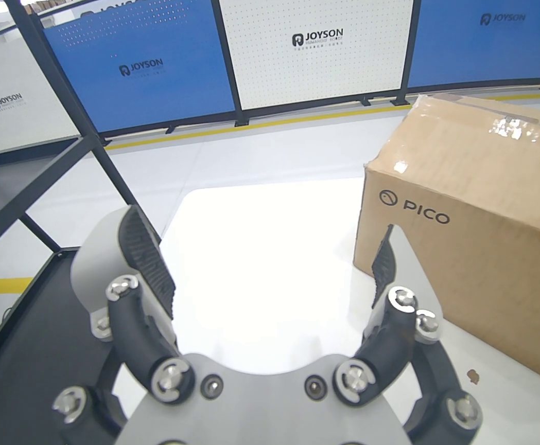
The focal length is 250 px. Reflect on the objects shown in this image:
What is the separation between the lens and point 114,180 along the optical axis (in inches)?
22.01

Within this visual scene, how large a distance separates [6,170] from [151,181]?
54.66 inches

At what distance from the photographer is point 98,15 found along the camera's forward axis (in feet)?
5.627

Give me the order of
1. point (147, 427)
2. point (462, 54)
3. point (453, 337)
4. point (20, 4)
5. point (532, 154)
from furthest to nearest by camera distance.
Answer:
point (462, 54) → point (20, 4) → point (453, 337) → point (532, 154) → point (147, 427)

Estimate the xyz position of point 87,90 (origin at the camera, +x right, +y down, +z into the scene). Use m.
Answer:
(-1.672, -1.211, 2.089)

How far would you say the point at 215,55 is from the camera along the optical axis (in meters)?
1.947

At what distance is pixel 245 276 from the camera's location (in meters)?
0.367

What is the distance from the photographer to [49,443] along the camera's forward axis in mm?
406

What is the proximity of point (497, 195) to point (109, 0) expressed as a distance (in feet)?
8.643

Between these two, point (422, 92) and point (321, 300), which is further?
point (422, 92)

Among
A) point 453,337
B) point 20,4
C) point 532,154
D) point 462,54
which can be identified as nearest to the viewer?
point 532,154

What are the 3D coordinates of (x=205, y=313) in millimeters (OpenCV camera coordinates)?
(-88, 123, 333)

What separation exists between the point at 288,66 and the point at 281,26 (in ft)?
0.979

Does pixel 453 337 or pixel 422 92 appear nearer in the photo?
pixel 453 337

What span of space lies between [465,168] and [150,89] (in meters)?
2.558

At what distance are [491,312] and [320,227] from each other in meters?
0.241

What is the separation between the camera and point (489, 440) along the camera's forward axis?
0.653 ft

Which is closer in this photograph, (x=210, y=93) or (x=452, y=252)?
(x=452, y=252)

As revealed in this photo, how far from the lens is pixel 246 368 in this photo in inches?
10.95

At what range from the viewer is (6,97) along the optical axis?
2077 millimetres

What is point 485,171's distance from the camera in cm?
20.4

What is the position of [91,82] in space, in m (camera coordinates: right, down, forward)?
(-1.602, -1.261, 2.044)

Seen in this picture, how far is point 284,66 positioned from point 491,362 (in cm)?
232.7
